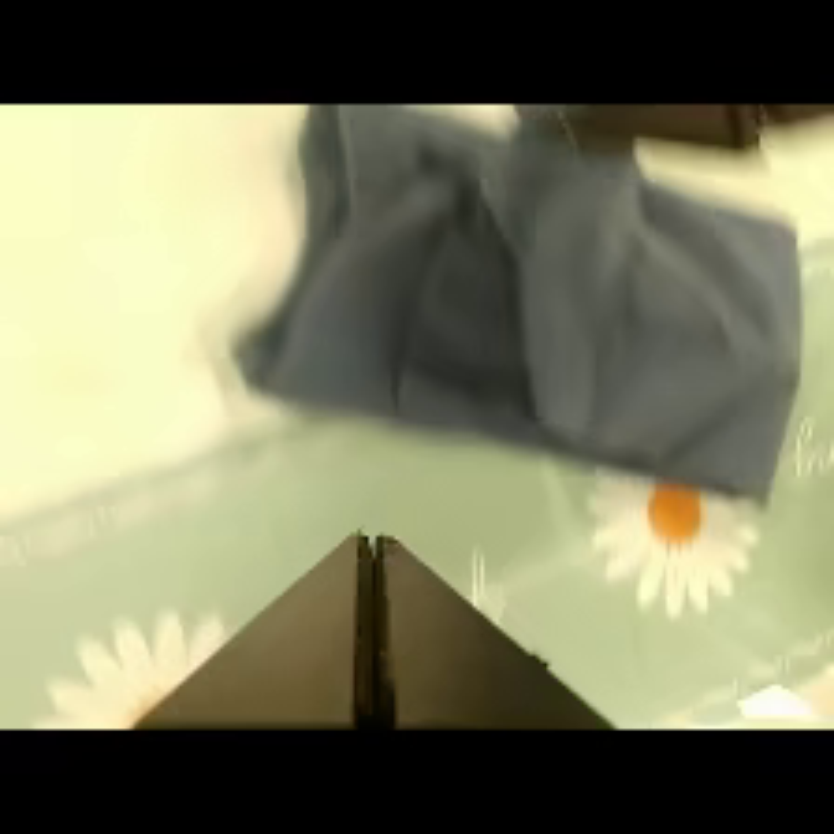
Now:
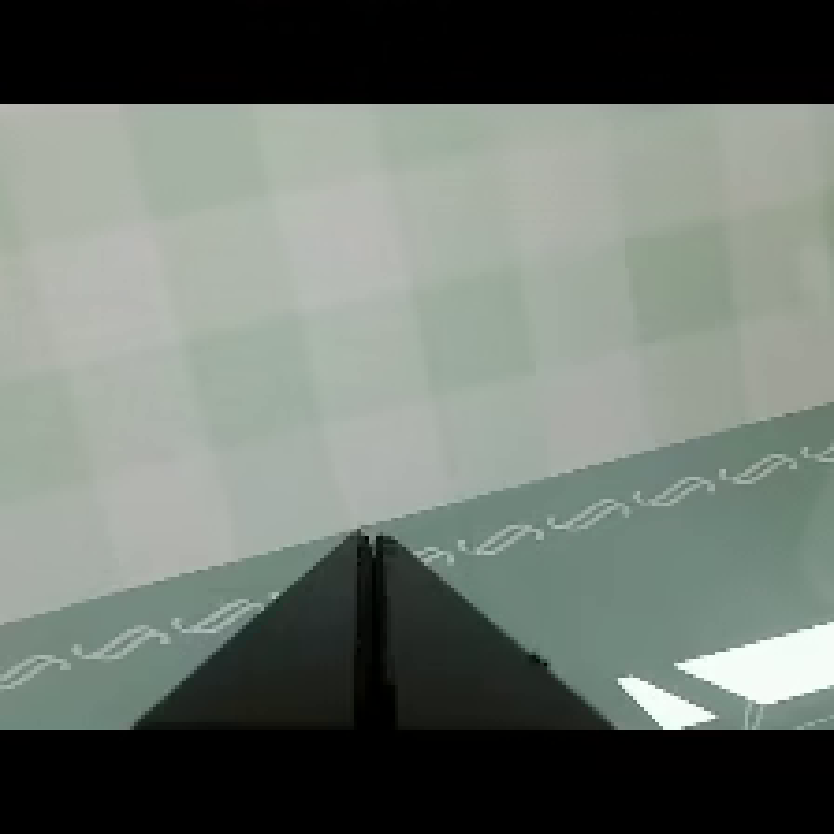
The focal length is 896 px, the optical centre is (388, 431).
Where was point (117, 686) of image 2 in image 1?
out of view
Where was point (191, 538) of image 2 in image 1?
[34, 477]
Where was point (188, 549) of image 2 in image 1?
[32, 486]
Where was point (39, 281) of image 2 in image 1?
out of view
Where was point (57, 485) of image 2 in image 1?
out of view
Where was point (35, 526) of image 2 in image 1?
out of view
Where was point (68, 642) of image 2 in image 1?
out of view
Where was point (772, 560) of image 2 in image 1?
[471, 464]
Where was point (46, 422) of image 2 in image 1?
out of view
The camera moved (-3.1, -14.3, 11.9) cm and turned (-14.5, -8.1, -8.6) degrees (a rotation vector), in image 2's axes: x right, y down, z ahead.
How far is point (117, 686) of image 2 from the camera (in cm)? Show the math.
Same point in image 1: out of view, so can't triangulate
Depth ≈ 31.3 cm
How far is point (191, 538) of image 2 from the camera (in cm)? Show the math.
Same point in image 1: (34, 477)
Lens distortion: small
Corrected for the turn = (34, 477) rotated by (14.5, 8.1, 8.6) degrees = (181, 207)
Parallax in y = 207 − 538 = -331 px
Pixels from centre = 207 − 431 = -224 px
Depth = (focal length × move down − pixels from centre × move ahead) ÷ parallax = (896 × (-14.3) − (-224) × 11.9) ÷ (-331) = (-12812.8 − (-2665.6)) ÷ (-331) = -10147.2 ÷ (-331) = 30.7 cm
